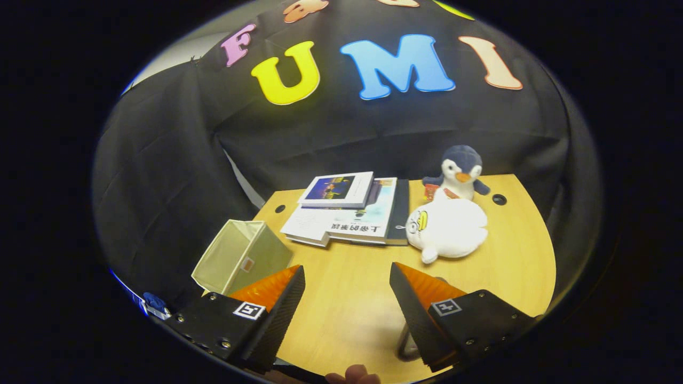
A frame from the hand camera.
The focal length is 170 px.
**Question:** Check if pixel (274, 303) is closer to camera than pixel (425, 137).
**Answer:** yep

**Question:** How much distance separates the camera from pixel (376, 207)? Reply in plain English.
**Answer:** Roughly 483 mm from the viewpoint.

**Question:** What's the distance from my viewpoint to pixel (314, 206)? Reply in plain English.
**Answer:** I'd say 572 mm.

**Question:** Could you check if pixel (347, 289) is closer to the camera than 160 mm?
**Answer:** nope

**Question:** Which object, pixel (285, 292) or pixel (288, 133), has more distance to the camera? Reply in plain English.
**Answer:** My answer is pixel (288, 133).

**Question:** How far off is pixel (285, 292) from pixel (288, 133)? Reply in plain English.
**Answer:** roughly 794 mm

